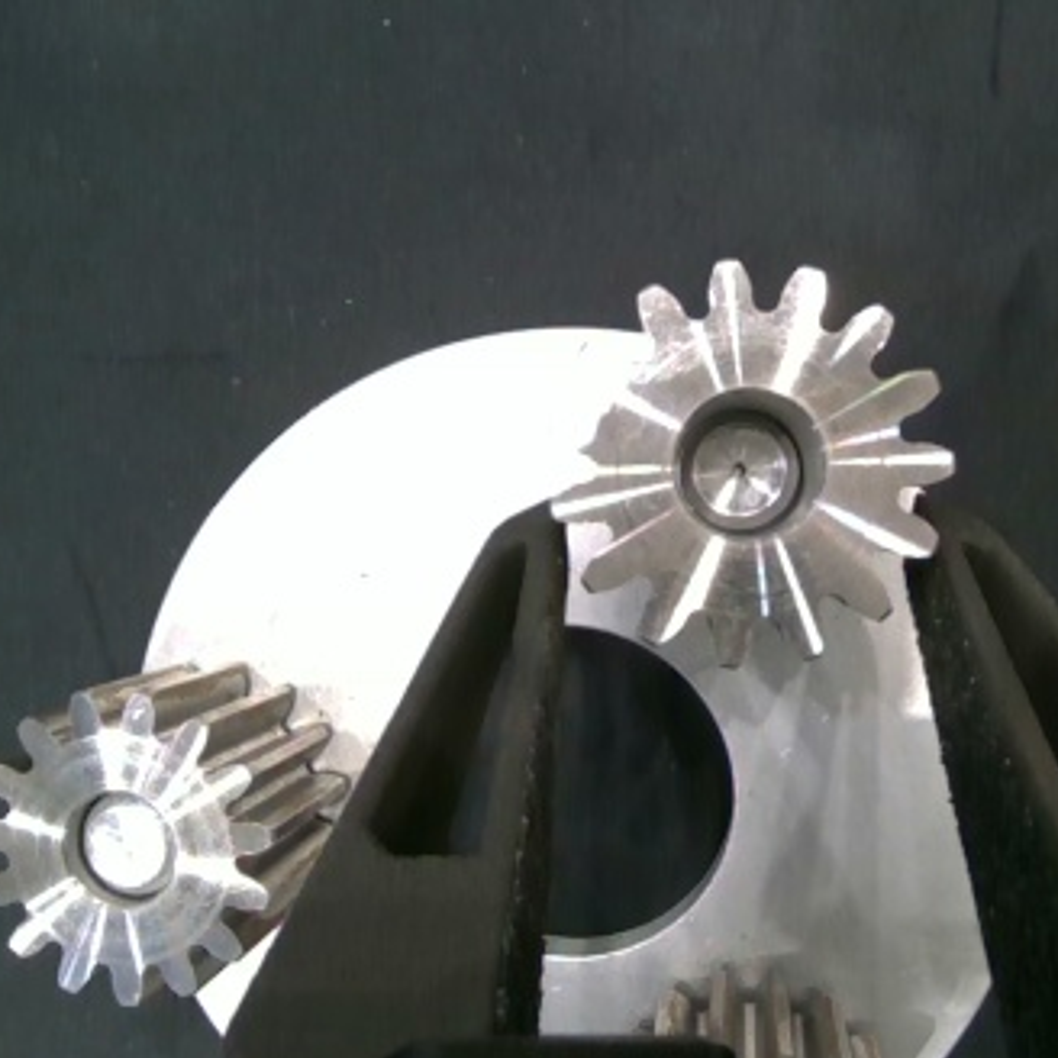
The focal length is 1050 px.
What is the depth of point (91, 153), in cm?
16.4
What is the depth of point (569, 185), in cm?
15.6
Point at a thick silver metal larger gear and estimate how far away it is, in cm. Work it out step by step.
Location: (756, 456)
Endpoints: (614, 406), (933, 539)
Size in the image = √((933 − 614)² + (539 − 406)²) = 346 px
Actual size ≈ 3.5 cm
Depth = focal length × actual size / size in the image = 1050 × 3.5 / 346 = 10.6 cm
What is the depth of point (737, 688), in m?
0.151
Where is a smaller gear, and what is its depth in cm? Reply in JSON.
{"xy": [159, 837], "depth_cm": 13.8}
